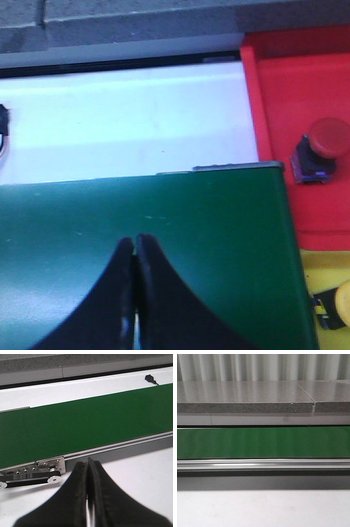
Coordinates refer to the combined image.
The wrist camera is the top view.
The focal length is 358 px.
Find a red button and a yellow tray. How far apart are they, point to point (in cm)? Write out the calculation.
Red button: at (329, 139), depth ≈ 30.5 cm
Yellow tray: at (312, 264), depth ≈ 33.0 cm
Offset across the image ≈ 11.2 cm
Depth offset = 33.0 − 30.5 = 2.5 cm
Straight-line distance = √(offset across the image² + depth offset²) = √(11.2² + 2.5²) = 11.5 cm
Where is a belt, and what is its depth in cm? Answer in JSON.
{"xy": [12, 240], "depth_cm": 31.2}
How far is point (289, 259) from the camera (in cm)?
28.0
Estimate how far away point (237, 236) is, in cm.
29.1
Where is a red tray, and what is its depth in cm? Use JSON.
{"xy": [275, 94], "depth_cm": 41.3}
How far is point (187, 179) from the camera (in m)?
0.314
